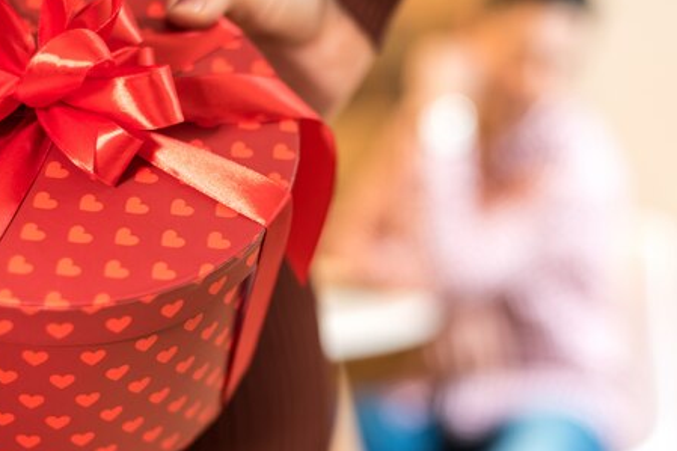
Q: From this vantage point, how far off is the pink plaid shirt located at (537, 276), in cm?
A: 298 cm
